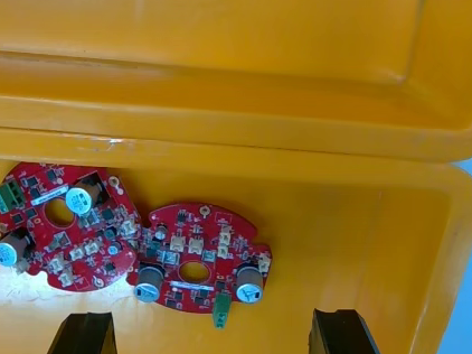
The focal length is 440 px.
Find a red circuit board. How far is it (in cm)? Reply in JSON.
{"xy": [187, 232], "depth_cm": 26.5}
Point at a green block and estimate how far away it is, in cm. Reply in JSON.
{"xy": [222, 304], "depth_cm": 28.3}
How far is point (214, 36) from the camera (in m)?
0.24
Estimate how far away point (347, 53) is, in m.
0.25
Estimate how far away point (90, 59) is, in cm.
24.4
